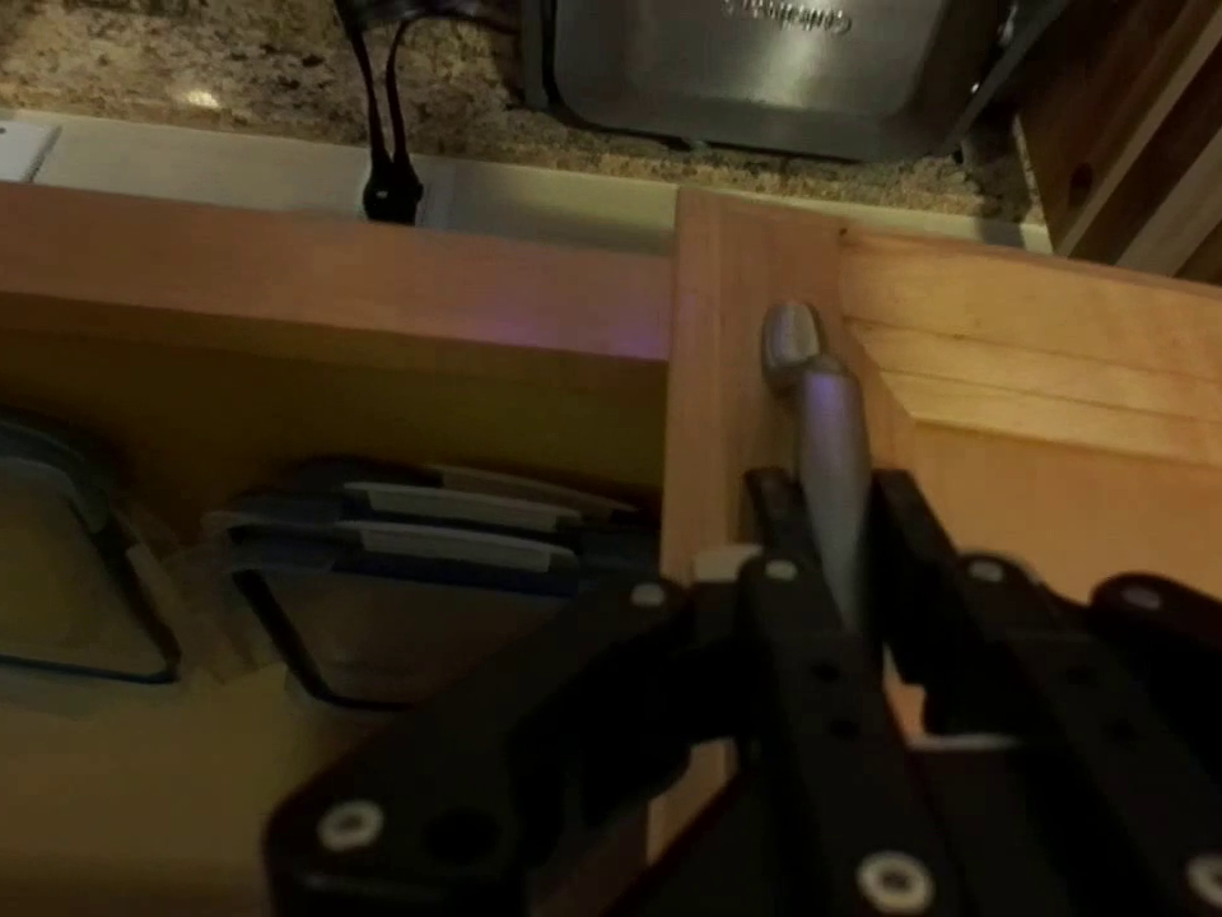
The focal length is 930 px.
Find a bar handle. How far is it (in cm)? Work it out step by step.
Location: (831, 420)
Opposite edges: (797, 473), (867, 452)
Apparent span = sqrt((867 - 797)^2 + (473 - 452)^2) = 73 px
Actual span ≈ 1.3 cm
Depth = focal length * actual span / apparent span = 930 * 1.3 / 73 = 16.6 cm
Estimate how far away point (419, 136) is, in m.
0.743
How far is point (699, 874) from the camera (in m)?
0.080
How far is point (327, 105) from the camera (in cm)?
74.2
